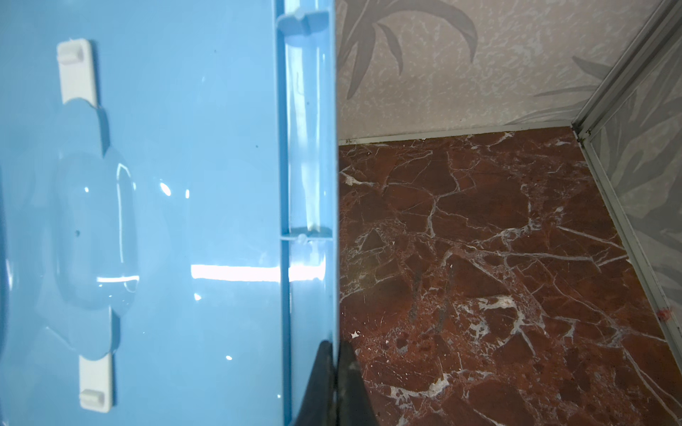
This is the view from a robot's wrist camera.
Q: What's the camera depth reading for the spot at pixel <91, 240>? Roughly is fine. Answer in a sentence.
A: Seen from the camera, the spot at pixel <91, 240> lies at a depth of 144 mm.
Q: What's the camera depth reading for the spot at pixel <558, 118>? Roughly is fine. Answer in a sentence.
A: Seen from the camera, the spot at pixel <558, 118> lies at a depth of 505 mm.
Q: What's the camera depth reading for the spot at pixel <571, 171>? Roughly is fine. Answer in a sentence.
A: Seen from the camera, the spot at pixel <571, 171> lies at a depth of 435 mm.
